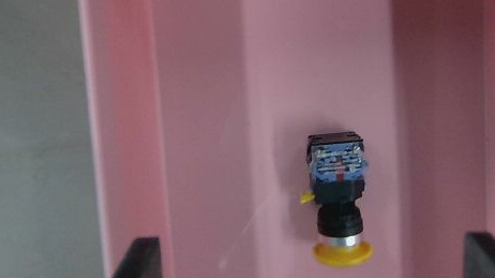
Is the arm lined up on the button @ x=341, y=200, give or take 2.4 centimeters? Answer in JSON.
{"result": false}
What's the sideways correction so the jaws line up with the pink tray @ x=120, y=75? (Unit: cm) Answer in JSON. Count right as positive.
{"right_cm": -9.3}
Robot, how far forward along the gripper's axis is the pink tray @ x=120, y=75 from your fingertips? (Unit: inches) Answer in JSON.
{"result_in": 4.2}
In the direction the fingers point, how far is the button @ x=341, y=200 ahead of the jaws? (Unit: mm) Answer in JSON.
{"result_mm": 143}
